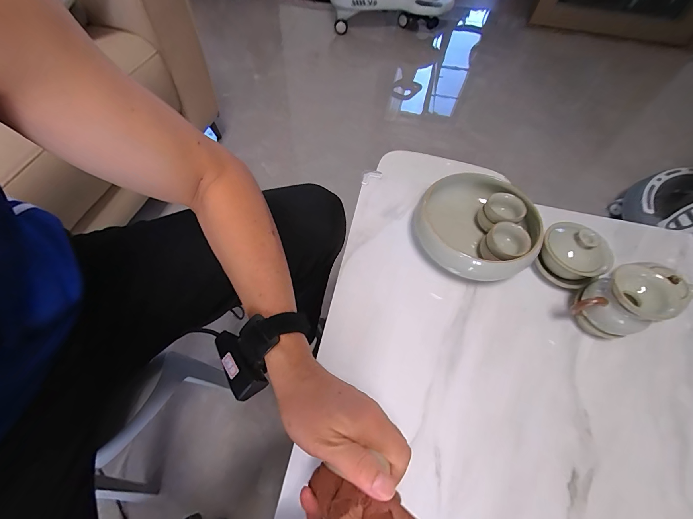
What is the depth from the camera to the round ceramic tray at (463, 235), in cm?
51.5
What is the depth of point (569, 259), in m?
0.45
